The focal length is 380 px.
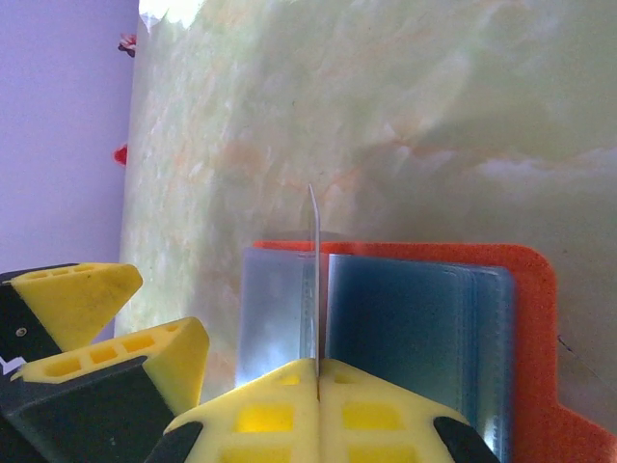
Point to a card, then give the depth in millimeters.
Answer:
(275,309), 172 millimeters

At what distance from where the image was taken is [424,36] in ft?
0.384

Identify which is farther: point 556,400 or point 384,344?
point 384,344

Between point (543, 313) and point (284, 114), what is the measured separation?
0.462 feet

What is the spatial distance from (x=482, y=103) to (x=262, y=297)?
0.414 ft

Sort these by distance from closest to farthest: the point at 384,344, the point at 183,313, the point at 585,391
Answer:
the point at 585,391 → the point at 384,344 → the point at 183,313

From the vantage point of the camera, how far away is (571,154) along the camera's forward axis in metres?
0.082

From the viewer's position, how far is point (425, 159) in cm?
11.4

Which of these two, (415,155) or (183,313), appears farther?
(183,313)

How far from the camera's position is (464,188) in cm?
10.3

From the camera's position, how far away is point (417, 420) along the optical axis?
64 millimetres

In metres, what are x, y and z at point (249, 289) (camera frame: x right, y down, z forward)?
(-0.032, 0.030, 0.195)

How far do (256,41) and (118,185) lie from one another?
1.585 ft

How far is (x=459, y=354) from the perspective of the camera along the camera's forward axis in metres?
0.093

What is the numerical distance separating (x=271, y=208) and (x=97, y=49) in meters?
0.560

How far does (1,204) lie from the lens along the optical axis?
52.1cm

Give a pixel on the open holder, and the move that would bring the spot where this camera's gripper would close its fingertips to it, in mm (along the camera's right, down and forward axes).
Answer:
(424, 309), offset (29, -15, 9)

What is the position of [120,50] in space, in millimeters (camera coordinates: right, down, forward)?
(-302, -287, 589)

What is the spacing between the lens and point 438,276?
0.100 m
